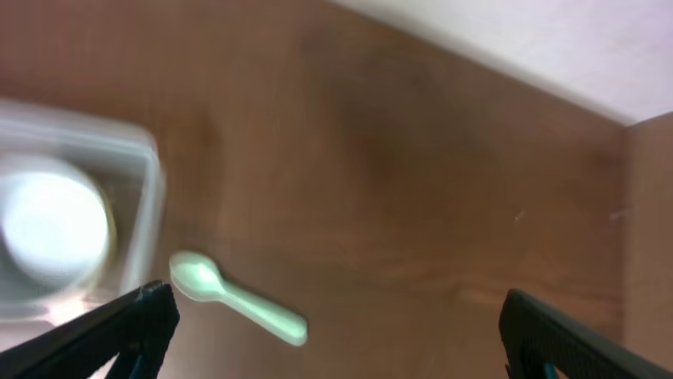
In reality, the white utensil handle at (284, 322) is 27mm wide.
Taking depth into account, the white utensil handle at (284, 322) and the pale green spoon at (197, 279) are 103mm apart.
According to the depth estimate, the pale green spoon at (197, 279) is 349mm from the camera.
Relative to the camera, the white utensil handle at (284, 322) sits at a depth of 368mm.
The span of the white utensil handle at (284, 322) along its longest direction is 99mm.
